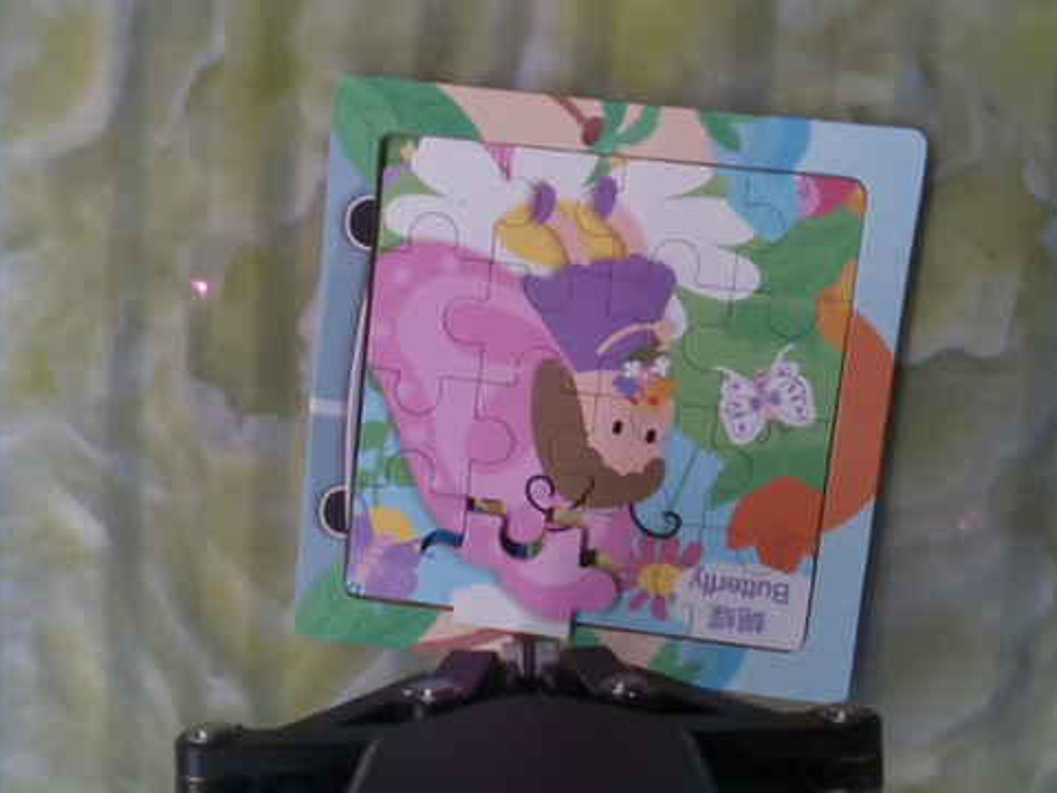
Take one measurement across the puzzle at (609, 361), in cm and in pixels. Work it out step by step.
True size ≈ 13.4 cm
Opposite edges: (586, 625), (632, 110)
Size in the image = √((632 - 586)² + (625 - 110)²) = 517 px
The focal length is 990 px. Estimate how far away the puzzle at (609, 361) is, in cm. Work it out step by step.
Depth = focal length × true size / size in the image = 990 × 13.4 / 517 = 25.7 cm
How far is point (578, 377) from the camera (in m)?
0.26
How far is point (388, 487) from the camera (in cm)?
26.3
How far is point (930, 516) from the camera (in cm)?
26.2
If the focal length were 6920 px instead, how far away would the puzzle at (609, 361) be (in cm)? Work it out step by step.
Depth = focal length × true size / size in the image = 6920 × 13.4 / 517 = 179.4 cm
